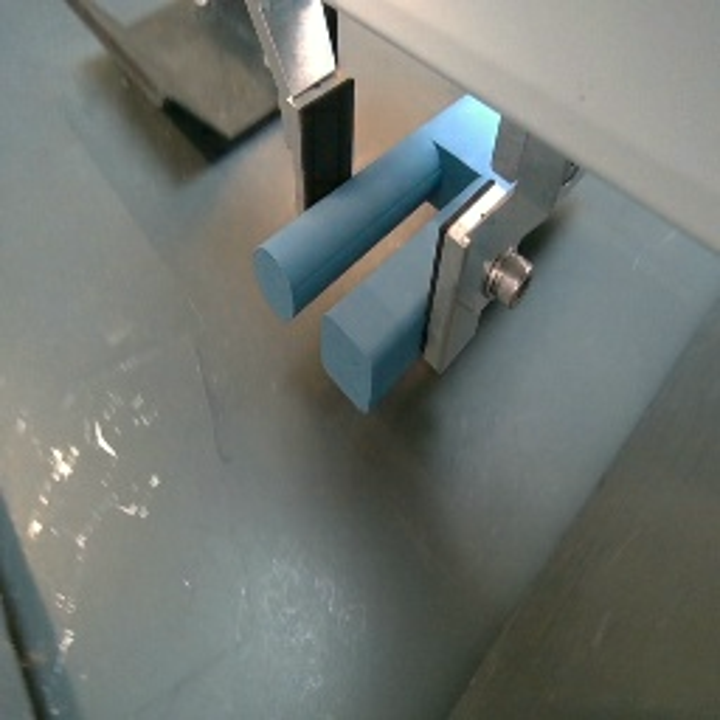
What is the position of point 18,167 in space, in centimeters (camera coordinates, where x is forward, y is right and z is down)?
(23.3, -17.8, -7.9)

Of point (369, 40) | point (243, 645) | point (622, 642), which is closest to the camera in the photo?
point (622, 642)

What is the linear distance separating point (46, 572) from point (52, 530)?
1.1 centimetres

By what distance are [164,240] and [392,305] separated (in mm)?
135

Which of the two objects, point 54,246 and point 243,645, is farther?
point 54,246

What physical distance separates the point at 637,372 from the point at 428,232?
3.97 inches

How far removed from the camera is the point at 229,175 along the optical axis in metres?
0.226

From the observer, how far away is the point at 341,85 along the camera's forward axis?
0.133 meters

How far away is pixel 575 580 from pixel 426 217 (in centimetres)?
13.2

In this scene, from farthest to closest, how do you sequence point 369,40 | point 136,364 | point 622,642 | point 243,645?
point 369,40
point 136,364
point 243,645
point 622,642

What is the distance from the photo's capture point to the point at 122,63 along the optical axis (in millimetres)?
208

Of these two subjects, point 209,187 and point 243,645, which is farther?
point 209,187

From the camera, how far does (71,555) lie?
0.147 metres

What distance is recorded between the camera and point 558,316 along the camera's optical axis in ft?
0.606

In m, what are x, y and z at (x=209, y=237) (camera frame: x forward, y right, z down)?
(0.208, -0.067, -0.045)

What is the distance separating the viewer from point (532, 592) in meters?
0.131

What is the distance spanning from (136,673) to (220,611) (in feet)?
0.089

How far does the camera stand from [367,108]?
0.812 feet

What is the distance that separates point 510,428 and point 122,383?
152 mm

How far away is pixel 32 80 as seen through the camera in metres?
0.267

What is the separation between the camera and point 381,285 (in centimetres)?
12.7

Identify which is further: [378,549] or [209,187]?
[209,187]

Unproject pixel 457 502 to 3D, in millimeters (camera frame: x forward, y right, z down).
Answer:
(153, 37, 36)
